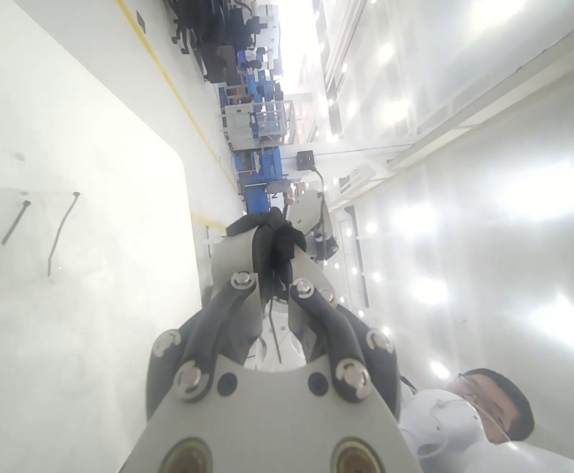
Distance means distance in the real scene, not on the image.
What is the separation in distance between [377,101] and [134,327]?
6.005 metres

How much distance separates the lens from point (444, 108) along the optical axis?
3914 millimetres

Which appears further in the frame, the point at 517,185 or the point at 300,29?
the point at 300,29

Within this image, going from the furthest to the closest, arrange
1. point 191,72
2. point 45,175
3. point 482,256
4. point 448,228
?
point 448,228
point 482,256
point 191,72
point 45,175

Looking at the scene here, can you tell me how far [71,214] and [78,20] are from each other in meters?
1.736

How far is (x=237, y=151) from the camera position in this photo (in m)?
5.547

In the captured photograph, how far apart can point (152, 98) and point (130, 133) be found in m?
1.985

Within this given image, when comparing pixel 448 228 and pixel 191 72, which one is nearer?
pixel 191 72

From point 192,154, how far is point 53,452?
9.549 ft

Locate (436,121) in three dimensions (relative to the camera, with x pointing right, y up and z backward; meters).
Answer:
(2.772, 2.164, -4.043)

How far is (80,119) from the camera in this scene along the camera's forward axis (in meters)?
0.301

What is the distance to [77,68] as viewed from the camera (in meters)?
0.304

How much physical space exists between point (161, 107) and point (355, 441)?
2.638 meters

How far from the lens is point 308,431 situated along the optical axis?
52mm

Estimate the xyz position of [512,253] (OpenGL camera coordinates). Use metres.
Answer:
(3.353, -0.248, -3.305)

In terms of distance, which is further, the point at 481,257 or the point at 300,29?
the point at 300,29

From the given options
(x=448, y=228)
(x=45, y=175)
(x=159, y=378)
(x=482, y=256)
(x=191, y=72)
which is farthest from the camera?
(x=448, y=228)

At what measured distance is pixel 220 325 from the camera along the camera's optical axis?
0.246 feet

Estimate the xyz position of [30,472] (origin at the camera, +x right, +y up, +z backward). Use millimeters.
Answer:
(-238, -218, -187)

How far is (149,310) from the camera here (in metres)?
0.407

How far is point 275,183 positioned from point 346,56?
352.4 cm

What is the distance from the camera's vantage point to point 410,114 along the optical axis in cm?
442.1

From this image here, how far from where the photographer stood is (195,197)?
258.8 centimetres
